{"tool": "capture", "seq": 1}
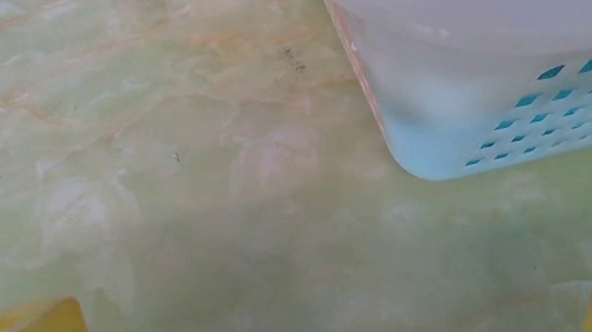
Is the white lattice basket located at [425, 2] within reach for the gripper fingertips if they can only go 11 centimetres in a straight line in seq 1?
Yes.

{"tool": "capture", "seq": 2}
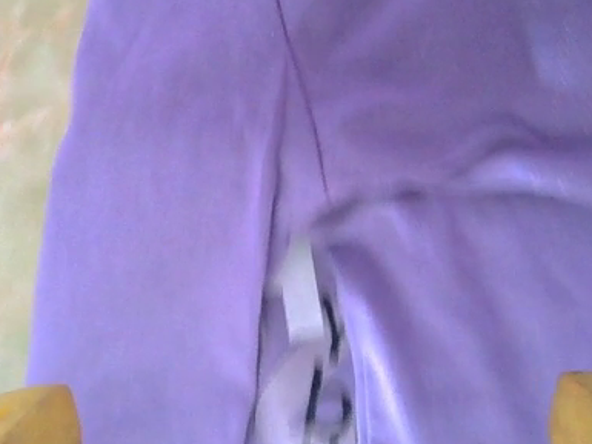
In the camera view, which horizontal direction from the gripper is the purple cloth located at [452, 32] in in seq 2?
Right.

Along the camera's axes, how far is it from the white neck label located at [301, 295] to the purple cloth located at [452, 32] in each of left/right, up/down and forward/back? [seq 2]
4.2 centimetres right, 7.5 centimetres up, 1.2 centimetres back.

